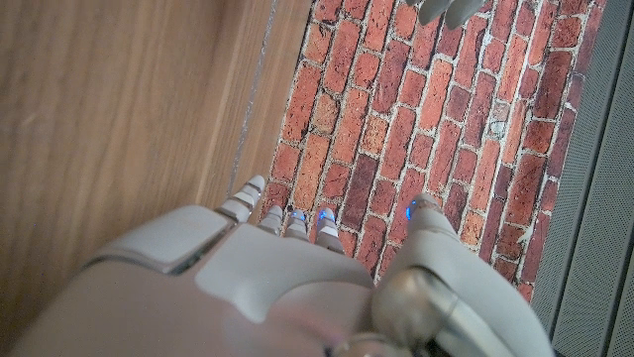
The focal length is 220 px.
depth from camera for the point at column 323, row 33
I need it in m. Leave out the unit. 0.575
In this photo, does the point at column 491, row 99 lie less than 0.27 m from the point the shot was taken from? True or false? false
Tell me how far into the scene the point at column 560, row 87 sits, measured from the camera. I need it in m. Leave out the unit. 0.633
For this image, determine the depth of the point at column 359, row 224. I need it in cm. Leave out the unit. 59.9
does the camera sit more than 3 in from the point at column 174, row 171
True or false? true
